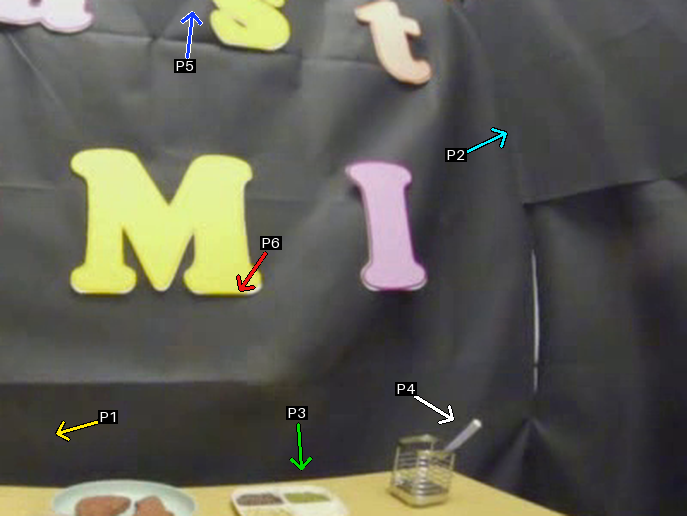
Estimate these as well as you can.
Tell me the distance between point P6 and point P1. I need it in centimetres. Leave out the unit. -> 43.9
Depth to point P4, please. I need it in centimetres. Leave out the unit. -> 122.1
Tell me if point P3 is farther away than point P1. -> yes
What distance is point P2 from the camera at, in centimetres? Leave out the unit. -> 145.9
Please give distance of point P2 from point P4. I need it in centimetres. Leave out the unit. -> 83.8
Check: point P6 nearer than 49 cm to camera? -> no
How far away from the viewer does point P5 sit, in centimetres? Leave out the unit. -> 107.8
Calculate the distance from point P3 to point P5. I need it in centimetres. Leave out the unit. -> 109.5
